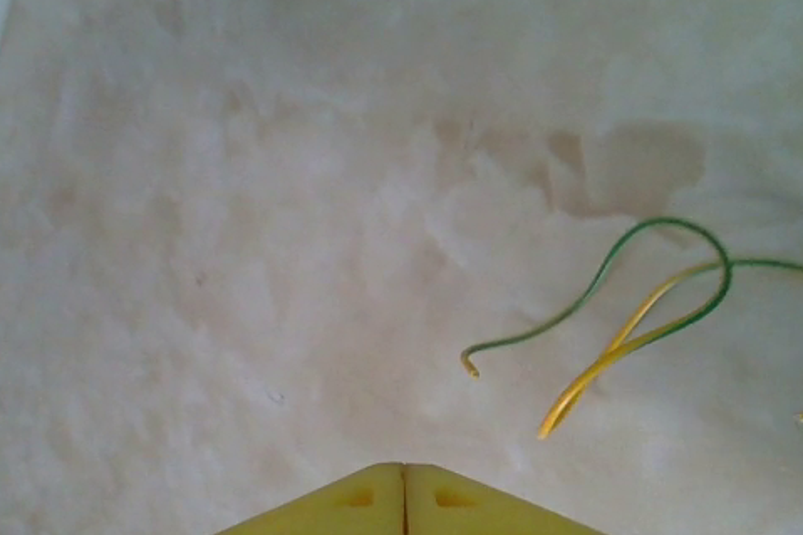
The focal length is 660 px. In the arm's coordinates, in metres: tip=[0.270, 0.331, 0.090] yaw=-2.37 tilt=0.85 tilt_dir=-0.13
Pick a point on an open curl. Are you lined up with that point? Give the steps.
Open curl: at (624, 341)
Spot straight below the gripper: (592, 445)
Offset right in the picture: about 0.009 m
Offset up in the picture: about 0.025 m
Picture right, in the arm's axes = (cos(yaw), sin(yaw)) = (cos(-2.37), sin(-2.37)) = (-0.717, -0.697)
Picture up, in the arm's axes = (-sin(yaw), cos(yaw)) = (0.697, -0.717)
Move = offset right * picture right + offset up * picture up = 0.009 * (-0.717, -0.697) + 0.025 * (0.697, -0.717) = (0.011, -0.024) m
Goal = tip + move = (0.270, 0.331) + (0.011, -0.024) = (0.281, 0.307) m
Distance to move = sqrt(0.011^2 + (-0.024)^2) = 0.026 m
Lined up (within 0.02 m)? 0.026 >= 0.02, so no
